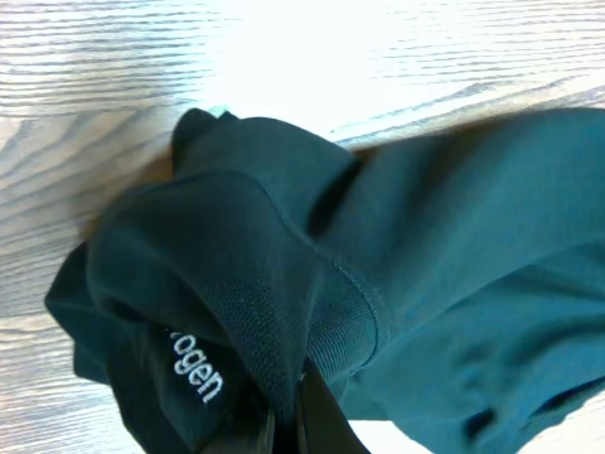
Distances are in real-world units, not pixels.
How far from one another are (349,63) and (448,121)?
0.084 metres

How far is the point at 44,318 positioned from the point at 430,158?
0.282 m

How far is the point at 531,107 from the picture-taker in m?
0.308

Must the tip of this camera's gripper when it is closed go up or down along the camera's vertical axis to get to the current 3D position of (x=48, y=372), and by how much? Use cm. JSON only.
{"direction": "down", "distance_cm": 6.7}

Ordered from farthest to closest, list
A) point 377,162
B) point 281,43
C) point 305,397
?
point 377,162, point 281,43, point 305,397

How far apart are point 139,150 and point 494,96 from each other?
250mm

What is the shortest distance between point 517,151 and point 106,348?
11.82 inches

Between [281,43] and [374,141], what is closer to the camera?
[281,43]

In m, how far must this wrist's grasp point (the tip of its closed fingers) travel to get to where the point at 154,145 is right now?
0.201

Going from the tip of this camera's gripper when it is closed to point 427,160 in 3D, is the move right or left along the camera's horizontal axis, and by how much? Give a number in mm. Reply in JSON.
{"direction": "right", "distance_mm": 91}

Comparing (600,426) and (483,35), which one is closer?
(483,35)

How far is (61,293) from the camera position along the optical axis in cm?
23.5

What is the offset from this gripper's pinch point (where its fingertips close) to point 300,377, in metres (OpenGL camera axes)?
(0.004, 0.005, 0.017)

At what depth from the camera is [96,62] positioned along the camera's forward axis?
235 millimetres

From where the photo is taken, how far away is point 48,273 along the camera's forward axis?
0.258m

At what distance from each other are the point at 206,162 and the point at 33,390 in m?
0.202

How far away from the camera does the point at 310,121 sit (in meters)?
0.273

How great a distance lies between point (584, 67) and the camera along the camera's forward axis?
310 millimetres

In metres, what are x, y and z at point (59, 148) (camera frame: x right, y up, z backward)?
(-0.147, 0.048, -0.242)

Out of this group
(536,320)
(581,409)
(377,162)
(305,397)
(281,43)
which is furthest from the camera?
(581,409)

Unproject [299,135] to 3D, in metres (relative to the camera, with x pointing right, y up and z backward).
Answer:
(-0.002, 0.059, -0.265)

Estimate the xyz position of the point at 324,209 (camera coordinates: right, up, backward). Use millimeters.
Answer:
(14, 11, -268)

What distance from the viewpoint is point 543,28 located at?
29.5 centimetres

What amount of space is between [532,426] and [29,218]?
441mm

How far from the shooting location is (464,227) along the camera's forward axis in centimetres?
28.2

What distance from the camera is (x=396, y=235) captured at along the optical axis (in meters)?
0.272
